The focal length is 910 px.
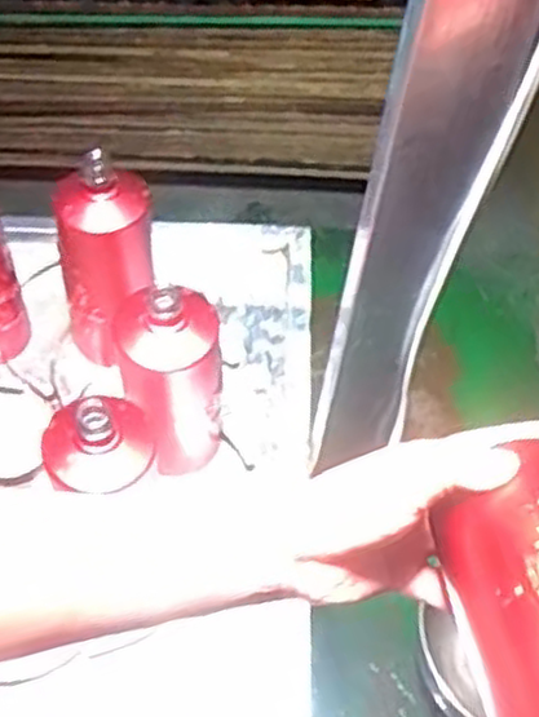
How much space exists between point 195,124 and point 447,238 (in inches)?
50.09

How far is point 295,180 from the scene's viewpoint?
1.914 metres

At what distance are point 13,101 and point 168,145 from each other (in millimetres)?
299

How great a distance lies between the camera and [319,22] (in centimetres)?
166.8

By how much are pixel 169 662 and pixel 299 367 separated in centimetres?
32.9

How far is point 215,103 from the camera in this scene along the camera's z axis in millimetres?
1745

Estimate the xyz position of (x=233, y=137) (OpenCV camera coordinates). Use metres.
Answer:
(-0.072, -0.416, 1.810)

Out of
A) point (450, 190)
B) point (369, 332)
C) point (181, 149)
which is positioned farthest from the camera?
point (181, 149)

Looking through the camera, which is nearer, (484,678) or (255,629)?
(255,629)

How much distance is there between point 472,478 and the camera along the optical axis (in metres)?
0.417

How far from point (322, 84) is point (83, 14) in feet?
1.434

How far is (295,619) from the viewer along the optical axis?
72.4 centimetres

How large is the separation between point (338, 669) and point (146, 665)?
0.754 metres

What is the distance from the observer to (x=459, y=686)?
1349 mm

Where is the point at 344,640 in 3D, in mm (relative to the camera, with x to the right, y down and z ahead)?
(121, 449, 1420)

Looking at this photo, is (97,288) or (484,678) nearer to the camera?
(97,288)

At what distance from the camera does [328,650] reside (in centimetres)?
142.0

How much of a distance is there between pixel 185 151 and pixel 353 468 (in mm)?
1456

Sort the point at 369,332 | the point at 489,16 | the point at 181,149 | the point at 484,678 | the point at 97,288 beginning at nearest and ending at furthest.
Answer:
1. the point at 489,16
2. the point at 369,332
3. the point at 97,288
4. the point at 484,678
5. the point at 181,149

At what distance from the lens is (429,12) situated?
18.16 inches

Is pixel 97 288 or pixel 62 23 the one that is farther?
pixel 62 23

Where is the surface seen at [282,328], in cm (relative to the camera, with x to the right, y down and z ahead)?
(1.2, -2.8, 93.7)

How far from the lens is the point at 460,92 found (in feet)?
1.633
